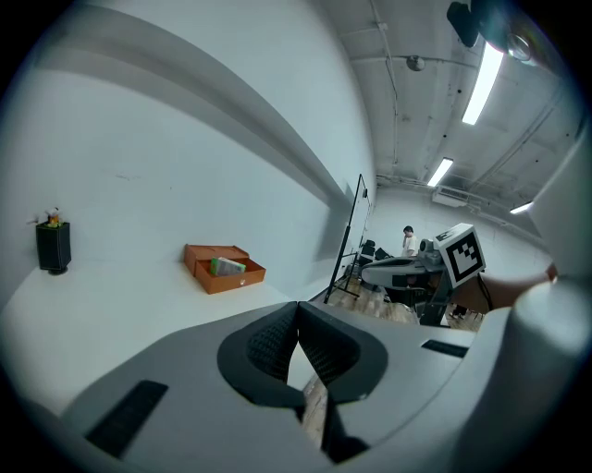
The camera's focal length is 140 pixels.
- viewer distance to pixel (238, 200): 69.2 cm
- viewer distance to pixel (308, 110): 68.0 cm
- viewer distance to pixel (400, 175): 359.7 cm
